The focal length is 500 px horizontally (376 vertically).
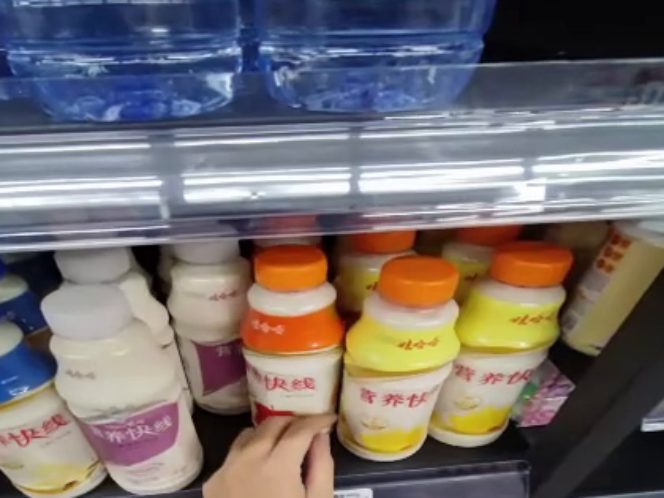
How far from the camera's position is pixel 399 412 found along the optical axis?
0.302m

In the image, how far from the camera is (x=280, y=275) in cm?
27.8

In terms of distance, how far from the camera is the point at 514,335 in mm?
308

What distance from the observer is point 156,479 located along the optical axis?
0.284 m

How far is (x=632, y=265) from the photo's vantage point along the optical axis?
281 millimetres

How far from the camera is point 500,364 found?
31.2cm

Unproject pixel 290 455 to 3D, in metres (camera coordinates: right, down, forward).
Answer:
(-0.024, 0.165, 0.278)

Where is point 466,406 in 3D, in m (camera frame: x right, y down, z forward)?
(0.094, 0.141, 0.333)

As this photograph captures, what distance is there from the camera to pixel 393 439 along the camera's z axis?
32.0 centimetres

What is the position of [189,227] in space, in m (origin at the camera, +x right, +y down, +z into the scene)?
(-0.047, -0.009, 0.173)

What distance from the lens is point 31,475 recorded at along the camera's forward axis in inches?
10.40

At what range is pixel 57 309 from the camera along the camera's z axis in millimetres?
229

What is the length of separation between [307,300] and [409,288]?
5.8cm
